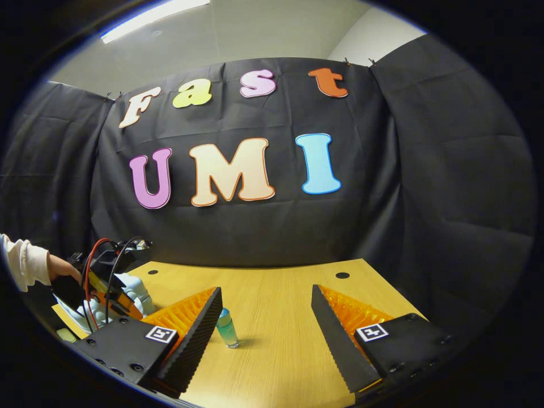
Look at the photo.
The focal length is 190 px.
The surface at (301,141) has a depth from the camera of 0.800 m.
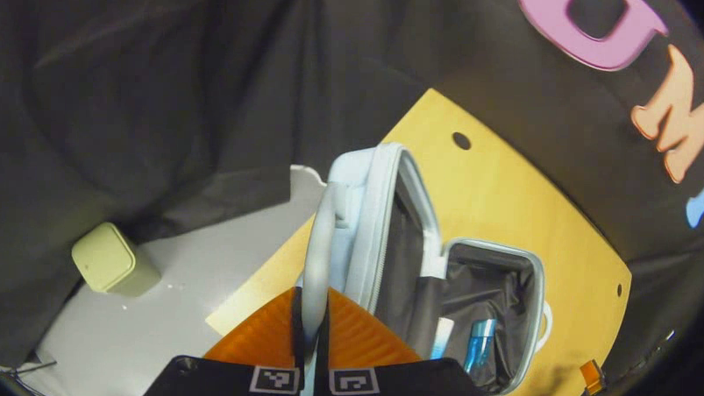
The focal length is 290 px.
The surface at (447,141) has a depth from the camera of 0.602 m.
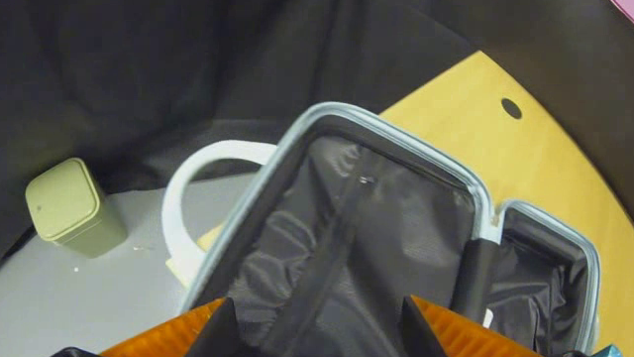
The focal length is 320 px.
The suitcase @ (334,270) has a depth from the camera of 0.257 m.
